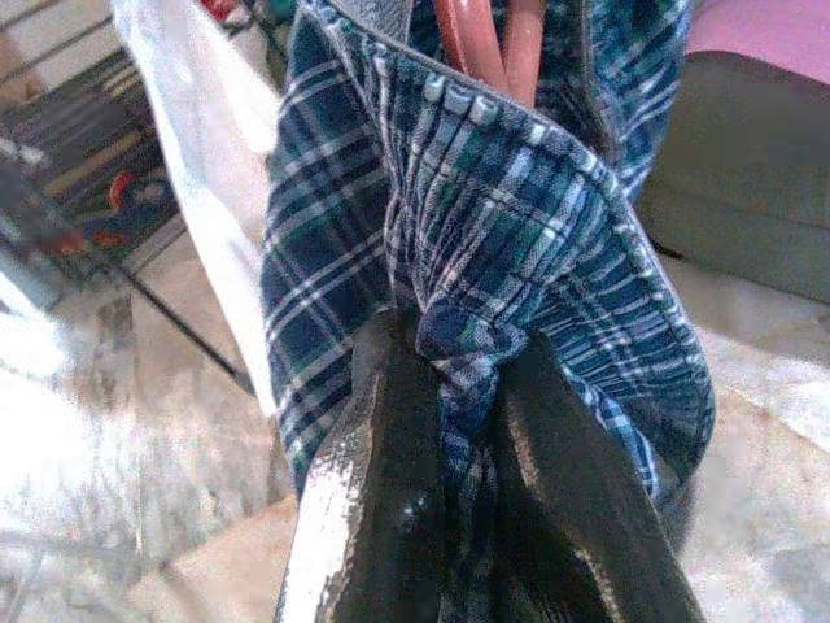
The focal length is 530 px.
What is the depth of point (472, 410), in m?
0.07
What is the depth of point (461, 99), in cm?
6.2
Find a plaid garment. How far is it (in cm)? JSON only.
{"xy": [438, 197], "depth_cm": 6.7}
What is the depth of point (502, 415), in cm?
6.6
